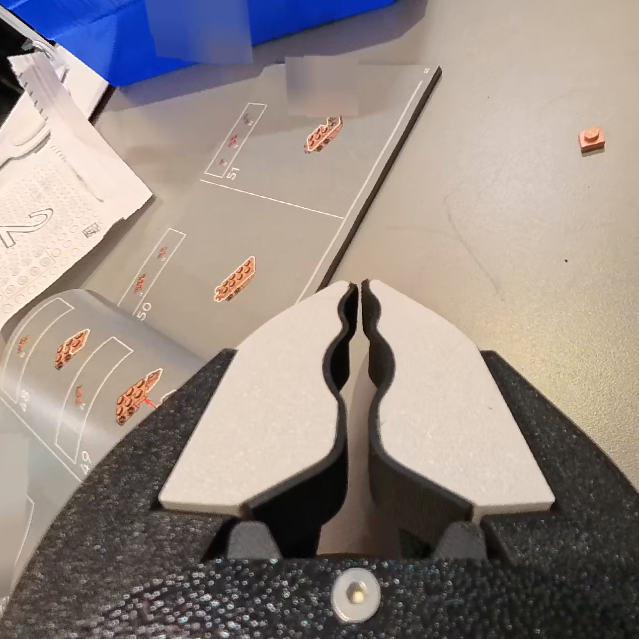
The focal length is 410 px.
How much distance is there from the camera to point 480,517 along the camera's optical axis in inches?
2.35

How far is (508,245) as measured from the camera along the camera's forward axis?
150mm

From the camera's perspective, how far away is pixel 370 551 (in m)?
0.137

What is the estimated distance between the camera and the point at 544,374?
0.420 ft

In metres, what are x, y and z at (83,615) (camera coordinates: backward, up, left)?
(-0.054, -0.037, 0.029)

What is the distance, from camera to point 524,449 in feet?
0.223

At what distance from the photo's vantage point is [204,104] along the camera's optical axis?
0.969 ft

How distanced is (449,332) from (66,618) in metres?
0.084

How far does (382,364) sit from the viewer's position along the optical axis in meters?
0.096

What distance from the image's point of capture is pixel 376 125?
204mm

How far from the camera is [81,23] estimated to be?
1.016ft

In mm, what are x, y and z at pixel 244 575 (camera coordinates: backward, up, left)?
(-52, -32, 9)

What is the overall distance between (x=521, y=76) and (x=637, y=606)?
20.1cm

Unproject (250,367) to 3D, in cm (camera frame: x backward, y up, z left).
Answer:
(-9.2, -1.0, 1.4)
